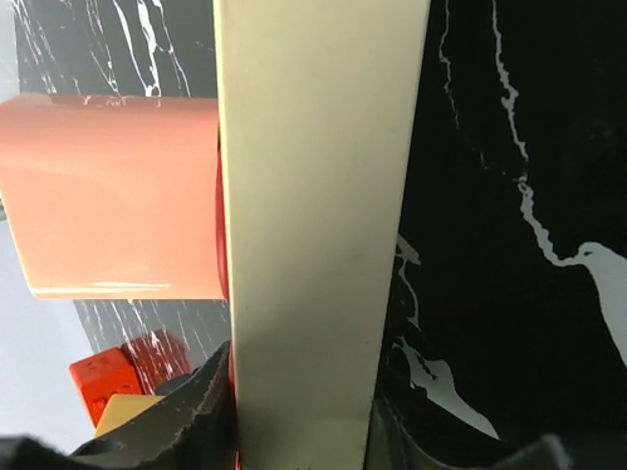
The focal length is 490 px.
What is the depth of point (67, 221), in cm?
9.8
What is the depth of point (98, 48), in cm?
27.0
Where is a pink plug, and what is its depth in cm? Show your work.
Position in the image: (103, 195)
Opposite edges: (107, 96), (107, 298)
Apparent span = 298 - 96 = 202 px
Actual span ≈ 4.2 cm
Distance from the camera = focal length × actual span / apparent span = 490 × 4.2 / 202 = 10.2 cm
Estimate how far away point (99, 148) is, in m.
0.094
